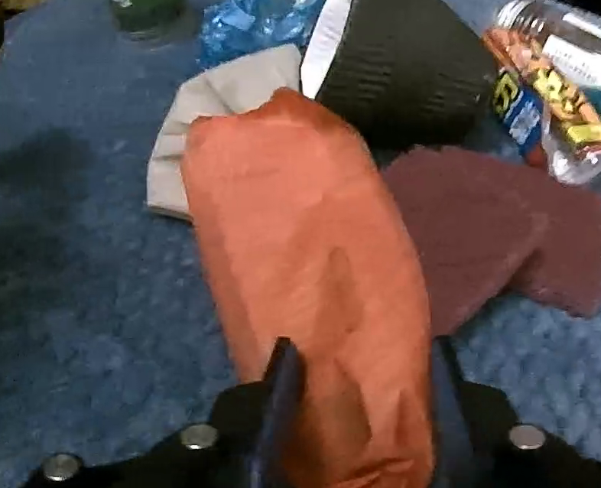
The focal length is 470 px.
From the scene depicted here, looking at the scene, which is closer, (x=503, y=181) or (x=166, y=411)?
(x=166, y=411)

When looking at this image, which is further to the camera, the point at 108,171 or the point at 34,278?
the point at 108,171

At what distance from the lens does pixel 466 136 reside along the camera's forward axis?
0.704 feet

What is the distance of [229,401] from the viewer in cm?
9.1

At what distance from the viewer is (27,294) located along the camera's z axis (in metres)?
0.151

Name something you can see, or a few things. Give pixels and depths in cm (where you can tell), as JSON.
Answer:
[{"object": "orange plastic bag", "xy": [313, 274], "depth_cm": 12.3}, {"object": "black paper cup", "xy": [397, 60], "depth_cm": 16.8}, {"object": "beige cloth", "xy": [213, 105]}, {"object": "dark red cloth", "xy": [480, 244], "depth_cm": 13.4}]

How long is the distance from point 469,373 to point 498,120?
0.151 metres

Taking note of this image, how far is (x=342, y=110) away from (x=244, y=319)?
93 millimetres

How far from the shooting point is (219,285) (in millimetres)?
131

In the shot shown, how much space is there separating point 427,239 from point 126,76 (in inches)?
8.29

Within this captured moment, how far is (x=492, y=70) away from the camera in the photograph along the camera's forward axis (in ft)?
0.594

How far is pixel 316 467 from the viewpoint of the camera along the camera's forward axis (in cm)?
9.9

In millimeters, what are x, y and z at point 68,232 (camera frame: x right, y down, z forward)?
(-93, -4, 172)

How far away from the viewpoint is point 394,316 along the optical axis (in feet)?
0.370

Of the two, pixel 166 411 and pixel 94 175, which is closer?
pixel 166 411

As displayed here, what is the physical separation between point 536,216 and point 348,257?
0.216 feet

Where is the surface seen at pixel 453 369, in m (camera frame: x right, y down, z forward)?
(0.035, 0.029, 0.103)

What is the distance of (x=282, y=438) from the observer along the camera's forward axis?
0.090 metres
